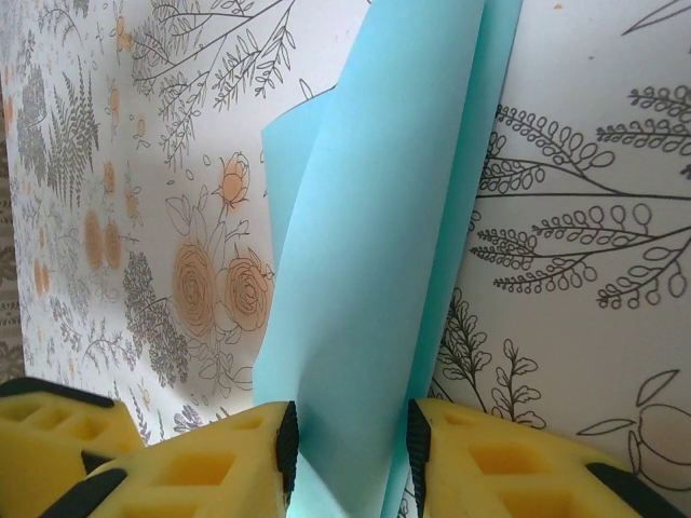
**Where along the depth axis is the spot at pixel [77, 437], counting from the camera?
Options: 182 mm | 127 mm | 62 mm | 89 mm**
127 mm

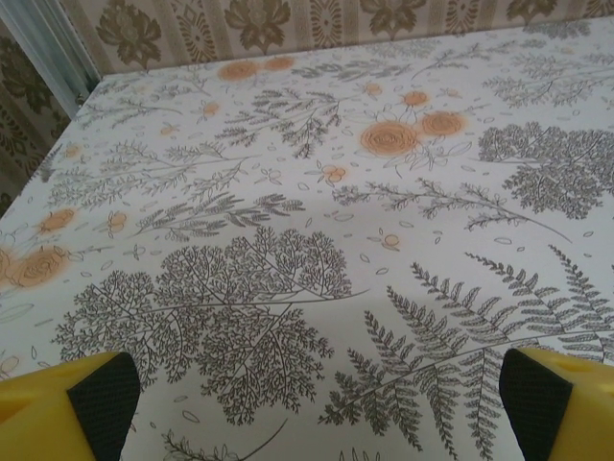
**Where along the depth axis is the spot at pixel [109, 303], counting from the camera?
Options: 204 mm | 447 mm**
204 mm

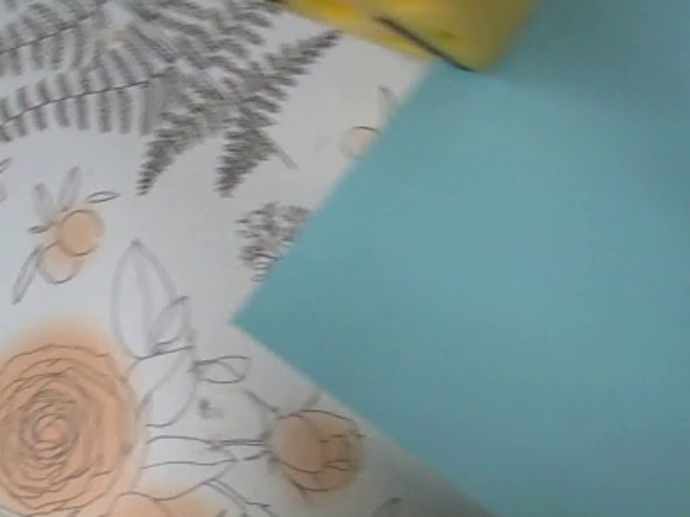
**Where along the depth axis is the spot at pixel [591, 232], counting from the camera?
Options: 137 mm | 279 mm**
137 mm

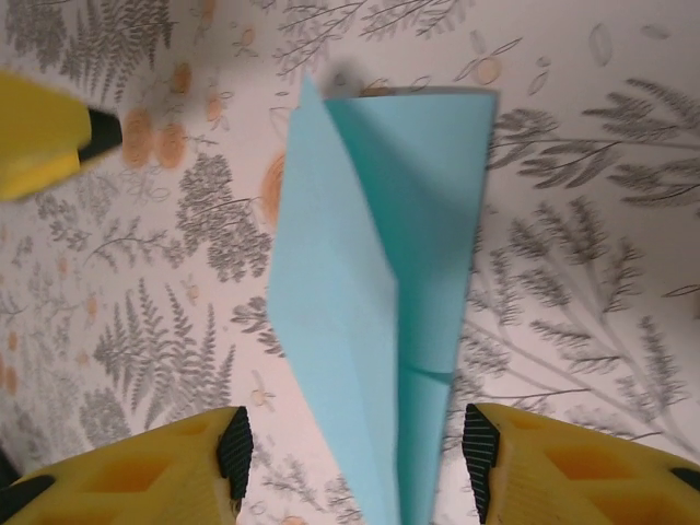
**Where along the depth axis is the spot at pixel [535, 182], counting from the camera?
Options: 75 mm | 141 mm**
141 mm

